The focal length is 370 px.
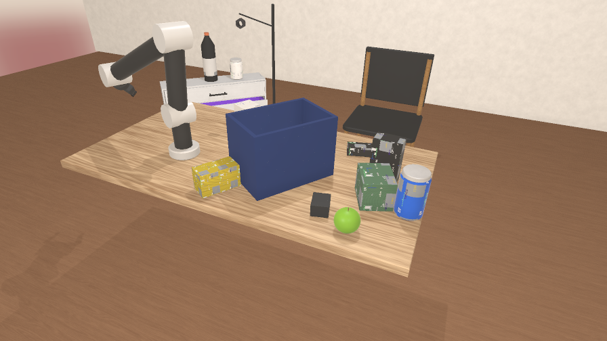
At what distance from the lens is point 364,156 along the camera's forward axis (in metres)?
1.41

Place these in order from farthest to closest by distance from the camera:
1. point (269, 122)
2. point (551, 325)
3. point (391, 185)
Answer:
point (551, 325) → point (269, 122) → point (391, 185)

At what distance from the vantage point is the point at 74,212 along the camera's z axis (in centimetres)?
217.7

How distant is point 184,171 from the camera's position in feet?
4.21

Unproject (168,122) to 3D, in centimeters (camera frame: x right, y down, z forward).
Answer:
(-47.3, -16.7, 128.7)

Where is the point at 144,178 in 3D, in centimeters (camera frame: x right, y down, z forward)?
(-53.6, 2.6, 124.0)

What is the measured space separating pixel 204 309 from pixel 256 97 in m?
1.59

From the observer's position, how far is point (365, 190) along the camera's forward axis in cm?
108.0

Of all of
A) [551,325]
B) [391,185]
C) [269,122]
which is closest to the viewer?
[391,185]

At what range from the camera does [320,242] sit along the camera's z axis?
3.283 feet

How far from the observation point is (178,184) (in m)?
1.21

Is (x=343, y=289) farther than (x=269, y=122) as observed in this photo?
Yes

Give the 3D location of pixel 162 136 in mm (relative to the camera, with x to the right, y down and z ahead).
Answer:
(-577, -140, 1510)

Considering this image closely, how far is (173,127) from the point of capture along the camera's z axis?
1305mm

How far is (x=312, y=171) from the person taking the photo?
1.23 meters

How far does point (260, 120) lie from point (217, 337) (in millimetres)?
926

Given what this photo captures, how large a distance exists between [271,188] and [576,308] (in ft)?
5.15

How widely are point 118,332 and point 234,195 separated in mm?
879

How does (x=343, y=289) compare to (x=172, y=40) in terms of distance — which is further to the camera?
(x=343, y=289)

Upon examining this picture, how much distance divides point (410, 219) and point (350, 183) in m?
0.25

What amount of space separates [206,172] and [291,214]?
0.29 metres

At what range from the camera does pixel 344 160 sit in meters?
1.38

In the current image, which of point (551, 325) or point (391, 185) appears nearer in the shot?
point (391, 185)
